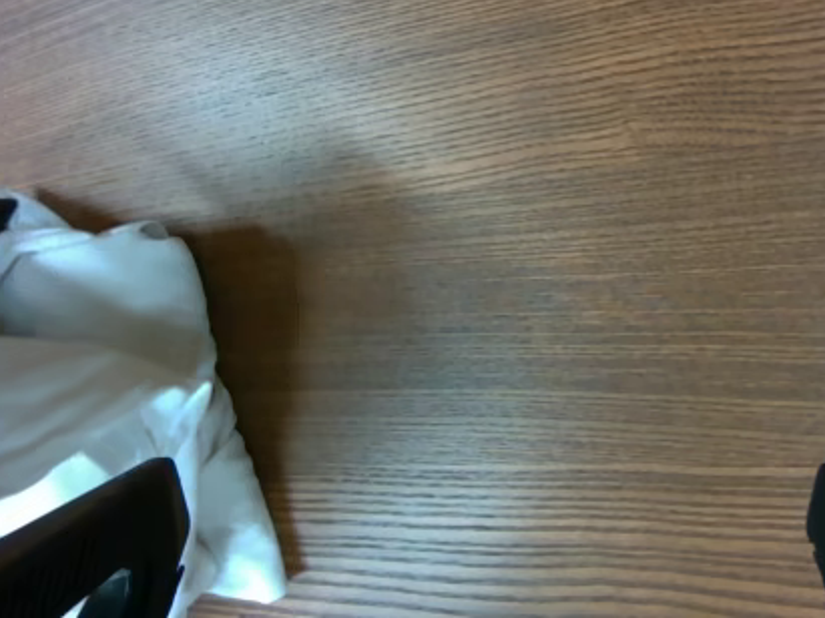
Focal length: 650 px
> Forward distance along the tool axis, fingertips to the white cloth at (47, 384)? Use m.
Roughly 0.12 metres ahead of the tips.
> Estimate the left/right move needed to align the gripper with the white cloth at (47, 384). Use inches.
Roughly 6 inches to the left for the white cloth at (47, 384).
